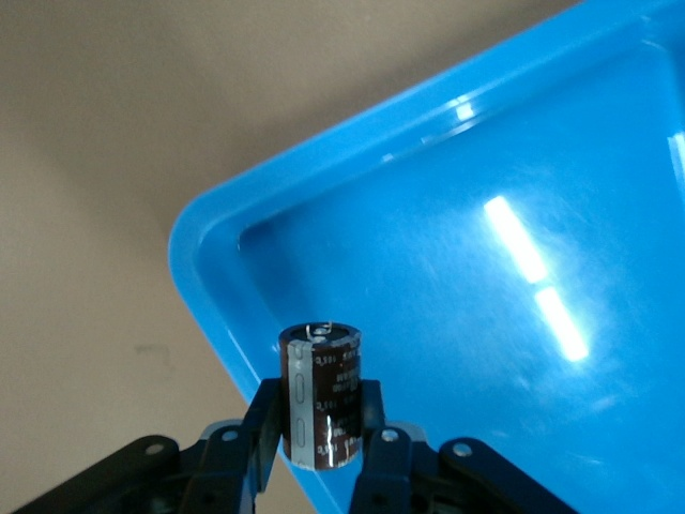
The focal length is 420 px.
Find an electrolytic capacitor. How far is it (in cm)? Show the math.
Pixel: (322, 395)
Edges: (319, 322), (322, 470)
Apparent size = sqrt((322 - 319)^2 + (470 - 322)^2) = 148 px
Physical size ≈ 5.0 cm
Depth = focal length * physical size / apparent size = 420 * 5.0 / 148 = 14.2 cm
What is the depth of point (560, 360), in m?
0.221
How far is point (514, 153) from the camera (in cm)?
18.9
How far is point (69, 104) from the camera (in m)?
0.199
